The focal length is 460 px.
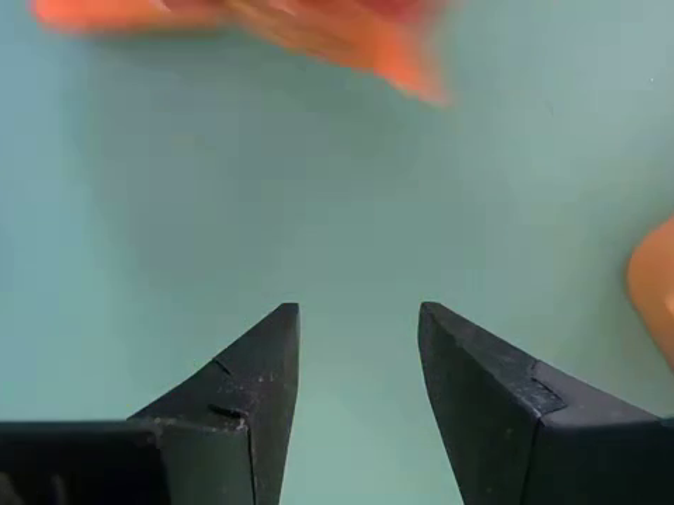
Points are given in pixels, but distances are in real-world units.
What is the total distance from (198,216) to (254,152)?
1.18 inches

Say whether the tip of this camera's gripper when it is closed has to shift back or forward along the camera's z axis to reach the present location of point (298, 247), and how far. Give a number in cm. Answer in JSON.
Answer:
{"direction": "forward", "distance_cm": 5.4}

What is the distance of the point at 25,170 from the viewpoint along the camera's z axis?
0.15m

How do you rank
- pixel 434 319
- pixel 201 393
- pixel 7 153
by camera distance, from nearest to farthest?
pixel 201 393
pixel 434 319
pixel 7 153

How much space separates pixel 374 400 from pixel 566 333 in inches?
3.07

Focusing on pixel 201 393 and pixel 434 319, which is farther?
pixel 434 319

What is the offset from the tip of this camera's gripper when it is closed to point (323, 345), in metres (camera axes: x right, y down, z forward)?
(-0.013, 0.016, 0.060)

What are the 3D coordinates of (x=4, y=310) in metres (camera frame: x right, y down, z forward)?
(-0.118, 0.021, 0.158)

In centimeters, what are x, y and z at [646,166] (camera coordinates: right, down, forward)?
(11.5, -3.2, 17.1)

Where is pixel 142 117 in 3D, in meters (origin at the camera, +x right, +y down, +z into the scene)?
(-0.066, -0.046, 0.154)

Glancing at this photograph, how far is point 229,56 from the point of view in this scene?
0.15 m

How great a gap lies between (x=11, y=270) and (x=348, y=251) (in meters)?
0.12

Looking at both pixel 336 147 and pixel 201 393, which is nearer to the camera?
pixel 201 393

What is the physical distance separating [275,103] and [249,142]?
1.6 centimetres

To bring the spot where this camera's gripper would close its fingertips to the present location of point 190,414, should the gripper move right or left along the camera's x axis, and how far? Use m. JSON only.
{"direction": "left", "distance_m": 0.027}

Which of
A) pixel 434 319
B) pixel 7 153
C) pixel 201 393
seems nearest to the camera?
pixel 201 393

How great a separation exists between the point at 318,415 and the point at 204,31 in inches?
5.61

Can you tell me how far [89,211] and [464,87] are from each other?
13.8cm

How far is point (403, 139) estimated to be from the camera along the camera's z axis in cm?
16.2

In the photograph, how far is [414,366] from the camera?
0.17m

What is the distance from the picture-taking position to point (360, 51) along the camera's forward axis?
15.6cm

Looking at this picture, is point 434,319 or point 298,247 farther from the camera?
point 298,247

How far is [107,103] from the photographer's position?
0.500 ft

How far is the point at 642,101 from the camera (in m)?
0.17

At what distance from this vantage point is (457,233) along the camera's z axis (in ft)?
0.55

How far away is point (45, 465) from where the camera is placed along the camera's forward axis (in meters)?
0.03

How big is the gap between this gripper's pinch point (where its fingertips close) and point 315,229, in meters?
0.06
